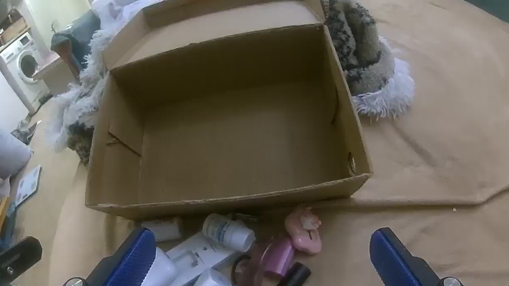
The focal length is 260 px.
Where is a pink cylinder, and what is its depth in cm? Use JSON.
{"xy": [281, 258], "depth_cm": 23.8}
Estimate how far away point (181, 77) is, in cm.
32.0
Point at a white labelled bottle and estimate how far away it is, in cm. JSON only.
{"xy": [227, 233], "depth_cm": 23.6}
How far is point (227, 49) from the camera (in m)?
0.28
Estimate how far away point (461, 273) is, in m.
0.18
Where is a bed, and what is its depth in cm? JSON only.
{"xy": [455, 126], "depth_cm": 30.5}
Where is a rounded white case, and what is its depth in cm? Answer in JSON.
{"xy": [155, 275], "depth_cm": 22.7}
